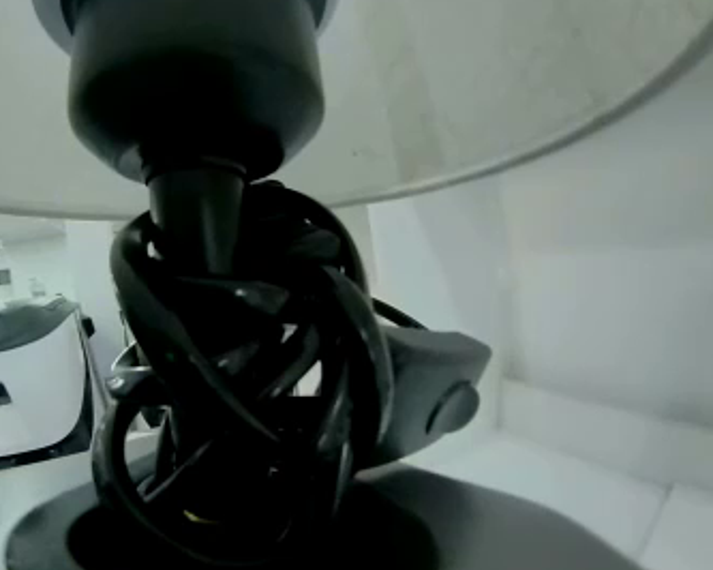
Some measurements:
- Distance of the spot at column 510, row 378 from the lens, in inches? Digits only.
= 21.2
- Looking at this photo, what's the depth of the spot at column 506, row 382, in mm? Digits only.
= 536
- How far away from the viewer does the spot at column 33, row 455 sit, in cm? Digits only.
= 52.8
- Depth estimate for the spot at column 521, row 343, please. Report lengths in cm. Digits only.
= 52.7
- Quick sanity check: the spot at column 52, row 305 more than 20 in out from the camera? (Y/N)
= Y.
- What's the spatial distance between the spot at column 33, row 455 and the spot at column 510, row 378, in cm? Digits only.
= 111.7
